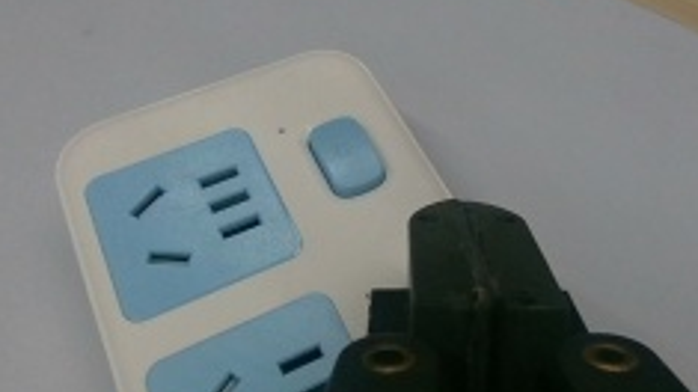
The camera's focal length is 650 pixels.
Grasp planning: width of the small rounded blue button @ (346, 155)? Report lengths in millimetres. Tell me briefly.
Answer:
The small rounded blue button @ (346, 155): about 13 mm.
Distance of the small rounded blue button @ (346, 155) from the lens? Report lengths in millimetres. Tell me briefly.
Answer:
I'd say 130 mm.
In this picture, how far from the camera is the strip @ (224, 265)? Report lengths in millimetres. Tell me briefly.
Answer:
Its depth is about 119 mm.
